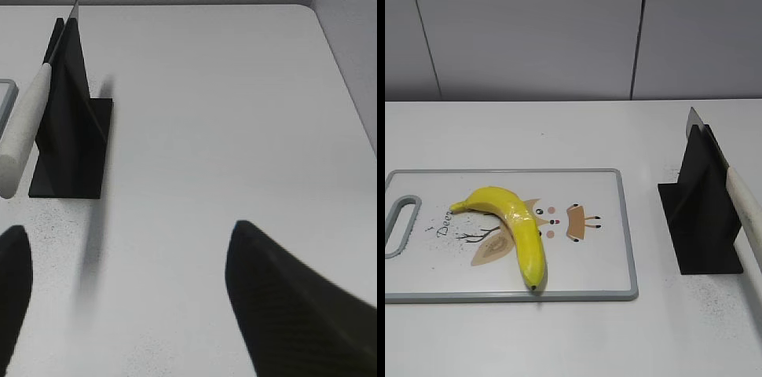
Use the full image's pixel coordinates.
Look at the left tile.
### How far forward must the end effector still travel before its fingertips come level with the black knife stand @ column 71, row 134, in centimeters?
28.3

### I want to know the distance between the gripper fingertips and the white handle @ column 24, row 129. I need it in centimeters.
18.2

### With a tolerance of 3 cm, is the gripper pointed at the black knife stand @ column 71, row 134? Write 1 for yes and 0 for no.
0

